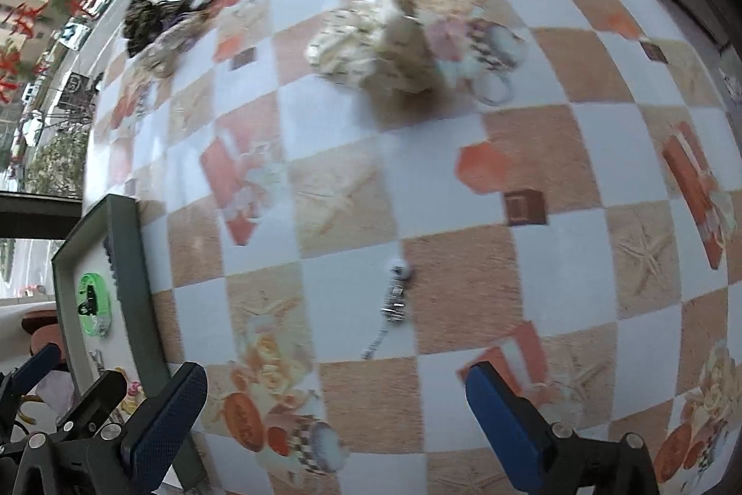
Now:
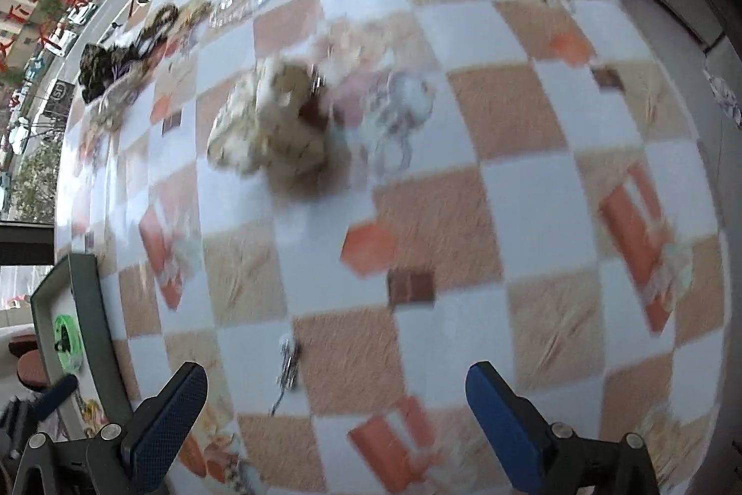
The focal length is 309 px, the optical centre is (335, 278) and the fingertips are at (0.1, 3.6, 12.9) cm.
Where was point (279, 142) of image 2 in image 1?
[402, 58]
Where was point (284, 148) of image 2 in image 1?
[406, 64]
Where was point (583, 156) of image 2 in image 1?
[645, 109]
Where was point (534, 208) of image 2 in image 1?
[617, 146]
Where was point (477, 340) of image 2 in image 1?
[586, 260]
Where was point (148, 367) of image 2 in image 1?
[199, 319]
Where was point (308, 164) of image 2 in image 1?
[423, 86]
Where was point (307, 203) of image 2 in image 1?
[415, 125]
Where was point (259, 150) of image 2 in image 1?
[382, 60]
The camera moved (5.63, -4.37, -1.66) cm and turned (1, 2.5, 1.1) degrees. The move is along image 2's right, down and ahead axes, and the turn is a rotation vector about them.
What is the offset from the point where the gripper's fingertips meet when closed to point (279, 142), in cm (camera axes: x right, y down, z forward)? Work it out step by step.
Match in image 1: (402, 58)
Lens distortion: too large to triangulate
Depth by eye ≈ 14.9 cm
Right of the camera ≈ -2.9 cm
Down from the camera ≈ -7.1 cm
Offset = (right, down, depth) − fingertips = (-2.9, -7.1, 14.9) − (0.1, 3.6, 12.9) = (-3.0, -10.7, 2.0) cm
Would closing now pinch that exact spot? no
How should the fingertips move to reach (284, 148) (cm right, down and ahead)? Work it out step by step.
Match in image 1: (406, 64)
Lens distortion: too large to triangulate
Depth by eye ≈ 15.3 cm
Right of the camera ≈ -2.7 cm
Down from the camera ≈ -6.9 cm
Offset = (right, down, depth) − fingertips = (-2.7, -6.9, 15.3) − (0.1, 3.6, 12.9) = (-2.8, -10.5, 2.4) cm
Would closing now pinch that exact spot? no
